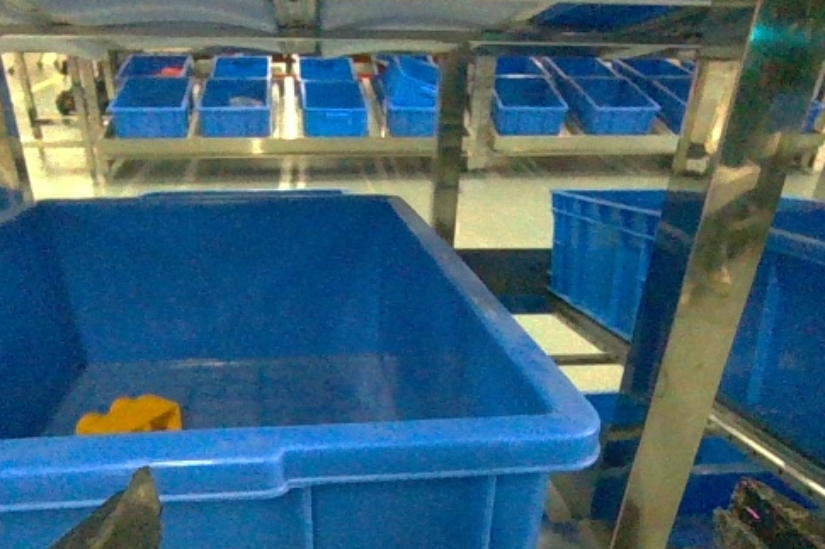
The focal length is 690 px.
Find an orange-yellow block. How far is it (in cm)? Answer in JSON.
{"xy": [126, 418], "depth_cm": 53.1}
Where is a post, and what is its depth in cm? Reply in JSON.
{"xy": [701, 364], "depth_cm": 36.5}
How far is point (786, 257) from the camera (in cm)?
56.7
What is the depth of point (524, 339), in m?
0.322
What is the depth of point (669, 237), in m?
0.353
